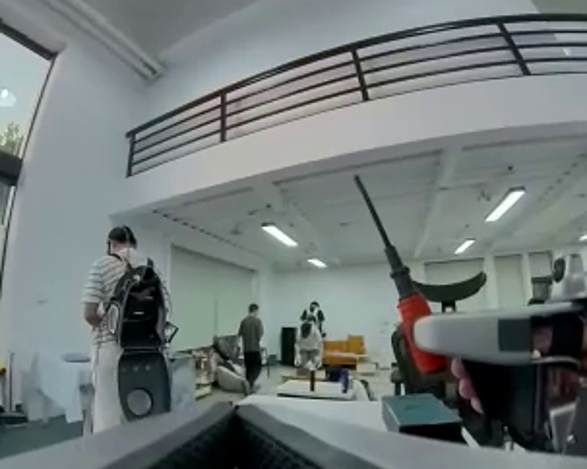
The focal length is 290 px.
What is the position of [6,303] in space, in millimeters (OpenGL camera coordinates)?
(-2715, -621, -1912)

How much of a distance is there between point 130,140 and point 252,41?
213.4 cm

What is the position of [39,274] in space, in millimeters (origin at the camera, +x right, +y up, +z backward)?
(-2561, -366, -2255)

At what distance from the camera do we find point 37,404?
1.829 meters

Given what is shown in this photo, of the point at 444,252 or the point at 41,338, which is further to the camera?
the point at 444,252

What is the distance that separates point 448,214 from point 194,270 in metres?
4.382

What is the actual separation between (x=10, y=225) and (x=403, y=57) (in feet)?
14.195

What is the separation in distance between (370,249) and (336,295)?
124.8 cm

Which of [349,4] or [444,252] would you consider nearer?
[349,4]

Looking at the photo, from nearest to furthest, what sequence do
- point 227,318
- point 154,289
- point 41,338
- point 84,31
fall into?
point 154,289, point 41,338, point 84,31, point 227,318

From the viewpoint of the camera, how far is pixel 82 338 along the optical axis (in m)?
2.590

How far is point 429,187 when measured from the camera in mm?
3715

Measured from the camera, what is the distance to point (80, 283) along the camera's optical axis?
2696mm

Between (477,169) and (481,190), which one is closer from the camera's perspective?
(477,169)

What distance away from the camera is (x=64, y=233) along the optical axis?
102.52 inches

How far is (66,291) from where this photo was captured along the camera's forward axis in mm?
2522

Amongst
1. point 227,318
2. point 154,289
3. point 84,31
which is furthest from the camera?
point 227,318

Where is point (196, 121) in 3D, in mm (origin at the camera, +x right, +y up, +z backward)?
(-1147, 1421, -3357)

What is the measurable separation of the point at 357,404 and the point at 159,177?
3.085m

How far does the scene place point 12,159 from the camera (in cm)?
219.6

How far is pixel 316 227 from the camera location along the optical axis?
5.071 metres

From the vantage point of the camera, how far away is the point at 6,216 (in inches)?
84.47

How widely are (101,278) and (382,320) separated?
5.599 m
